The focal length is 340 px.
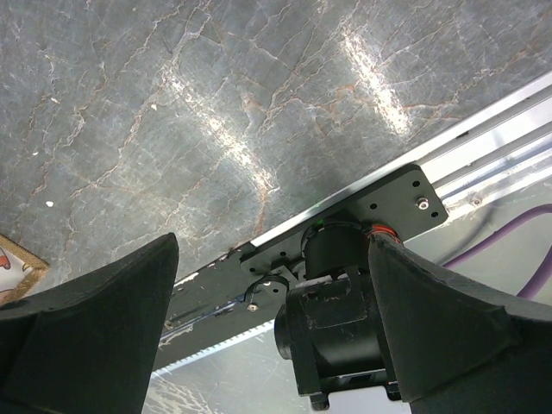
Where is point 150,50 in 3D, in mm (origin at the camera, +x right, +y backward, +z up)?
(-90, -240, 113)

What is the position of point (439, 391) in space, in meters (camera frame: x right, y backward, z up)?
(0.042, -0.086, -0.047)

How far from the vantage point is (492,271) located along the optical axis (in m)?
0.35

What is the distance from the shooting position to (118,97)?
0.26m

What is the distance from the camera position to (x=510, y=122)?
0.854 feet

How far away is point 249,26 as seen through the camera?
22.9 centimetres

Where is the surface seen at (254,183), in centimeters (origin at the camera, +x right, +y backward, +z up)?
(-1.9, -30.3, 2.2)

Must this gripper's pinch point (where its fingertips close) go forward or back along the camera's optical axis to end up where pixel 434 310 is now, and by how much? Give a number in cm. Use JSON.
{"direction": "back", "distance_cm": 6.2}

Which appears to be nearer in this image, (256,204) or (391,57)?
(391,57)

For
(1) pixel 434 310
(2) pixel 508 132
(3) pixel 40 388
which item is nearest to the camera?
(3) pixel 40 388

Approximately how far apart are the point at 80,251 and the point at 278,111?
265mm

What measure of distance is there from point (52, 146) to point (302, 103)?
0.715ft

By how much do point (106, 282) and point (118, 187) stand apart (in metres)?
0.24

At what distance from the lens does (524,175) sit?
28.4 centimetres

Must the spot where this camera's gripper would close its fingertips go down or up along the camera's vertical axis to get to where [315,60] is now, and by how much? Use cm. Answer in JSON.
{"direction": "up", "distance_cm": 12.2}

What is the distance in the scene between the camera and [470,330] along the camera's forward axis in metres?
0.07

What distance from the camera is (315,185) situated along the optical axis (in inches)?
11.89

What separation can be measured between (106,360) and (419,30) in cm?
25.5

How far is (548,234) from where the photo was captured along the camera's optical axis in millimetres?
320

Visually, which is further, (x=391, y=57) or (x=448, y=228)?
(x=448, y=228)

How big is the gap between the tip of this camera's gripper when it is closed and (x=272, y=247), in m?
0.19

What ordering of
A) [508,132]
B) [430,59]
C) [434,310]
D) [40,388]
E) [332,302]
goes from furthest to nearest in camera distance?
[508,132]
[430,59]
[332,302]
[434,310]
[40,388]

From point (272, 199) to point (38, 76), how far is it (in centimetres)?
20.9

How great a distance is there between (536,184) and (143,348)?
0.33 meters

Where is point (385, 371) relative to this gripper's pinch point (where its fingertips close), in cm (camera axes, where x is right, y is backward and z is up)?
(6.5, -4.1, -7.6)

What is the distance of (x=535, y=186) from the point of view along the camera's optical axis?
0.29 m

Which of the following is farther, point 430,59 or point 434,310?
point 430,59
